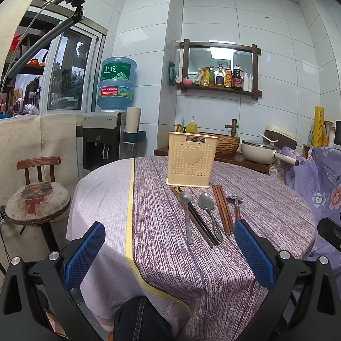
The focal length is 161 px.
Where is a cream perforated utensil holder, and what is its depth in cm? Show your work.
Pixel: (190, 160)
Edges: (169, 158), (213, 161)
Size in pixels = √((213 - 169)² + (161 - 158)²) = 44 px
Real size ≈ 12.9 cm
Depth = focal length · real size / size in pixels = 161 · 12.9 / 44 = 47.2 cm
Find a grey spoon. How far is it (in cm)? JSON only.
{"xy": [187, 214], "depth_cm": 31.7}
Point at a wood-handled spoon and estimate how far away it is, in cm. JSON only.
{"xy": [236, 205], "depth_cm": 34.9}
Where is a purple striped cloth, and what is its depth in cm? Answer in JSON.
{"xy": [261, 199], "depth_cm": 41.5}
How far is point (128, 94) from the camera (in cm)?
97.6
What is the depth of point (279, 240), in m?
0.237
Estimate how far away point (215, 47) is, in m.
1.117
